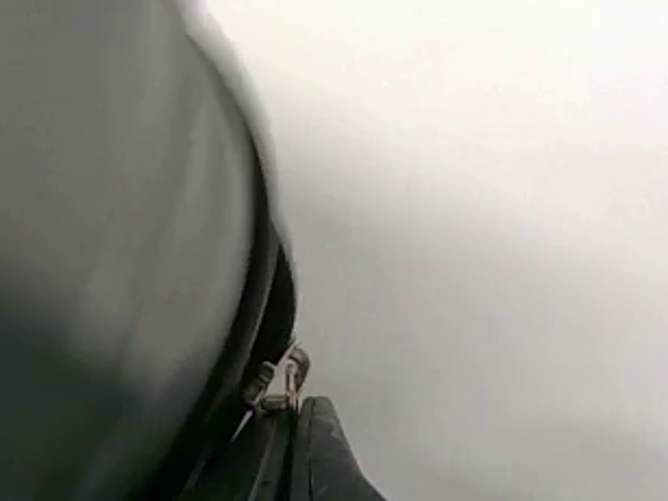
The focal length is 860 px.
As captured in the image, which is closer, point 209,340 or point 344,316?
point 209,340

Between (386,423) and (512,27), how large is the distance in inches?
5.58

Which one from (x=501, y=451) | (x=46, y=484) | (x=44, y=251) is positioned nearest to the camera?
(x=44, y=251)

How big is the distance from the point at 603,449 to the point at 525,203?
0.080 metres

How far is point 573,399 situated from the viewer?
0.832ft

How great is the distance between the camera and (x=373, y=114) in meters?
0.284

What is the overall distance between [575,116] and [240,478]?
21.7 centimetres

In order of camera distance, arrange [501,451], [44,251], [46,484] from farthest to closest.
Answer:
[501,451], [46,484], [44,251]

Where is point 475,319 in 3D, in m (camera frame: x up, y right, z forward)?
(-0.021, 0.043, 0.261)

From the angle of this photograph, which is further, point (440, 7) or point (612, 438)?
point (440, 7)

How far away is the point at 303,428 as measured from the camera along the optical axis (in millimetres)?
122

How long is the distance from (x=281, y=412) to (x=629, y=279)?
16.9cm

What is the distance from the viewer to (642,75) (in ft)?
0.953

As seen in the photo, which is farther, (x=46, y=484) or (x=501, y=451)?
(x=501, y=451)

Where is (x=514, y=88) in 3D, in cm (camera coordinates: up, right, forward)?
(5.4, 6.0, 28.8)

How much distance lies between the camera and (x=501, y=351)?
25.8 centimetres

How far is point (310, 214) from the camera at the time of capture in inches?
10.70

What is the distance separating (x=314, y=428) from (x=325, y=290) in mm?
142

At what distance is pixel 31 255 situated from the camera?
12.2cm

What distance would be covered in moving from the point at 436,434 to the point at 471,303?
42 millimetres

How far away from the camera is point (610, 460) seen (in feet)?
0.813

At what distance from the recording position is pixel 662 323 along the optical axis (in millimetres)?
262

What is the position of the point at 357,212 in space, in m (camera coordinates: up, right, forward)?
(0.012, 0.007, 0.272)
